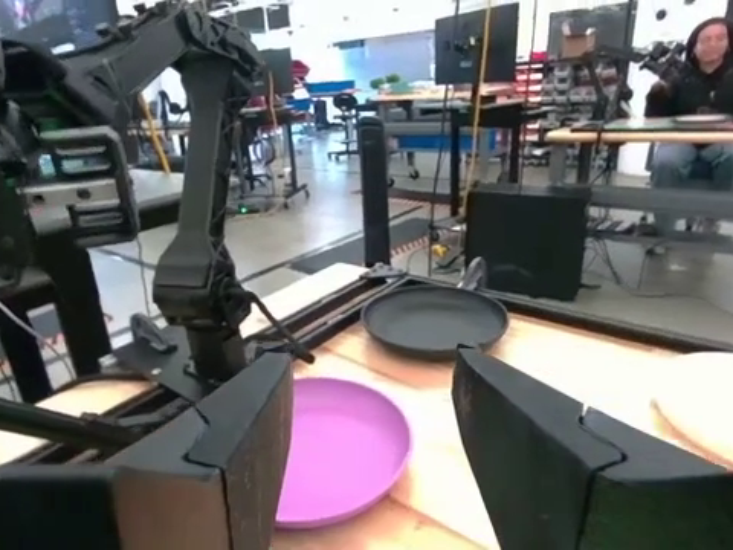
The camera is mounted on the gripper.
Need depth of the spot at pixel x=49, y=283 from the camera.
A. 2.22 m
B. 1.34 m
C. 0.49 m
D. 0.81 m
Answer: D.
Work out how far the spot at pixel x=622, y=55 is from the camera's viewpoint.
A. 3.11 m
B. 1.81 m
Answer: A.
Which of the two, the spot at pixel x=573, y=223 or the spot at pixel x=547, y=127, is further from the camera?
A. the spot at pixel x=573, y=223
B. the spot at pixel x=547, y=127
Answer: B.
